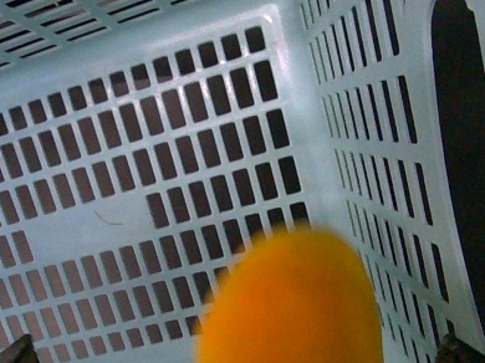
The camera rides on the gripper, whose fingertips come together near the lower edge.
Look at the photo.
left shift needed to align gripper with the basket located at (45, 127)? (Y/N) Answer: Y
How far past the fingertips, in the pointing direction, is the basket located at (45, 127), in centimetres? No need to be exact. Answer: 22 centimetres
